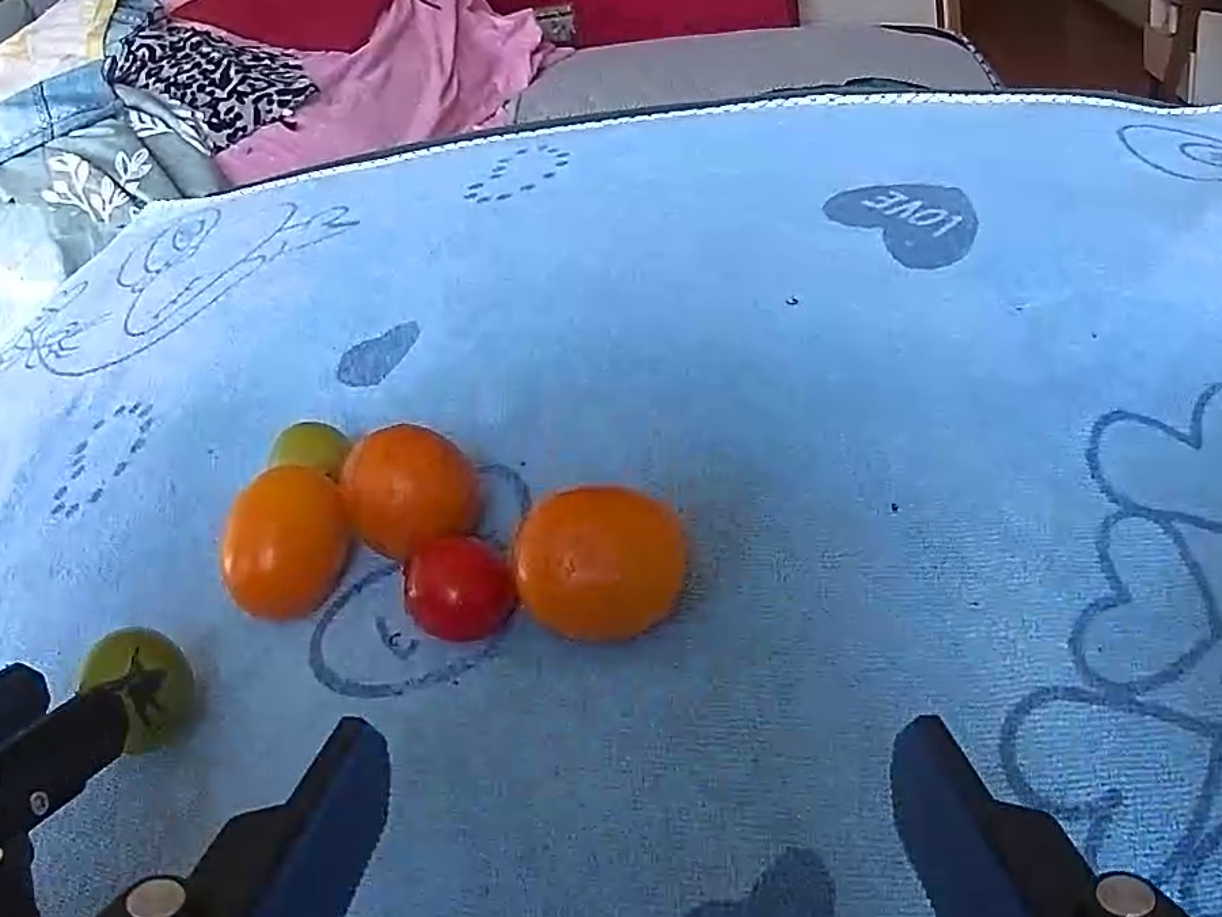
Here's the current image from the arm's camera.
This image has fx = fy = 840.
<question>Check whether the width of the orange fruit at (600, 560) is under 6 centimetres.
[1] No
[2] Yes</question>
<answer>2</answer>
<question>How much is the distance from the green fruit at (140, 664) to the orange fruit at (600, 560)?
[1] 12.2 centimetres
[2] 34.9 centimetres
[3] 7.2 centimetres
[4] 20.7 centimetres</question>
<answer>1</answer>
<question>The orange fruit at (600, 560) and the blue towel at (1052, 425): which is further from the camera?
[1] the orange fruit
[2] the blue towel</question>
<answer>2</answer>
